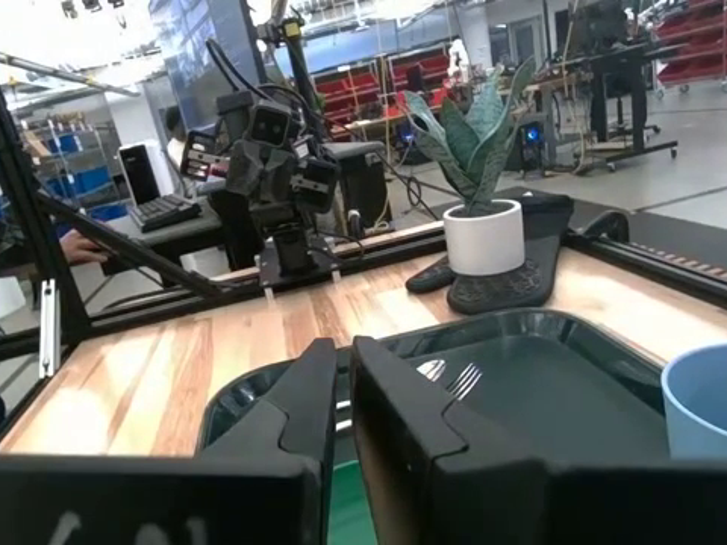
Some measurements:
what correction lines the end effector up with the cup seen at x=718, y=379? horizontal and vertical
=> Adjust 20.9 centimeters right and 8.3 centimeters down.
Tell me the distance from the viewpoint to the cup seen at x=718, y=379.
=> Roughly 25.3 centimeters.
